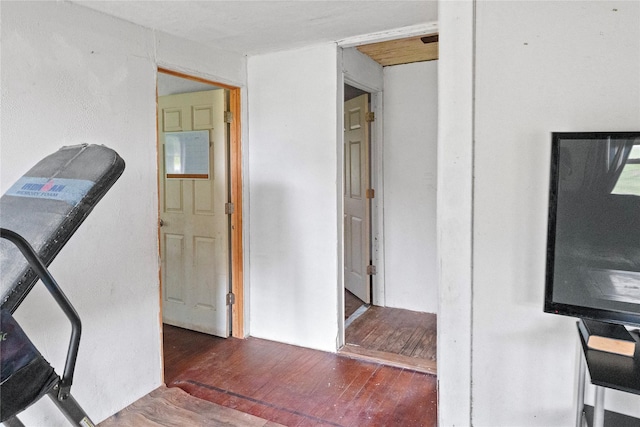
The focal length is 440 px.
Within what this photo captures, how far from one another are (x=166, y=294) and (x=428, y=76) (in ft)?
9.51

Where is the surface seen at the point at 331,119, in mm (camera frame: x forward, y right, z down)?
(3053, 79, -648)

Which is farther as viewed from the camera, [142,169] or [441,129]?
[142,169]

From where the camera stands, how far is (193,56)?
2.86 metres

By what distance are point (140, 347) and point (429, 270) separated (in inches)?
96.5

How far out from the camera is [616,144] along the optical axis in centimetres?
151

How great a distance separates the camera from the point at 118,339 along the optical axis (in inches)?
96.1

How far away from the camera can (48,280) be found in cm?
125

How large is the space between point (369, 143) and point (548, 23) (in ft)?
7.73

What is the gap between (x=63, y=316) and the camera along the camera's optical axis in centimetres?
215

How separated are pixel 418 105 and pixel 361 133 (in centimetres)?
56

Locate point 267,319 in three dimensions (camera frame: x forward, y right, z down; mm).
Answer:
(3436, -407, 822)

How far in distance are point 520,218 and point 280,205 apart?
1854mm

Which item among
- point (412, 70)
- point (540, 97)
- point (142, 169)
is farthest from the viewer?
point (412, 70)

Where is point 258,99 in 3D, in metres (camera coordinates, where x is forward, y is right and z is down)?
(3.32, -0.46, -0.86)

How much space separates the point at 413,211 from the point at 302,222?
1219mm

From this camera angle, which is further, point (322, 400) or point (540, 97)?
point (322, 400)

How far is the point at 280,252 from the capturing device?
3332 millimetres

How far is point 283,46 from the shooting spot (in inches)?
121

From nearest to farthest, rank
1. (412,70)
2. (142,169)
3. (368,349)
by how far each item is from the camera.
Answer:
(142,169)
(368,349)
(412,70)

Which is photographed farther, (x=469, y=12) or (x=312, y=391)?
(x=312, y=391)

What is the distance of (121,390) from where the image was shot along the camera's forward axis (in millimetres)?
2461

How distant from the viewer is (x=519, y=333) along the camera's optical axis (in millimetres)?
1870
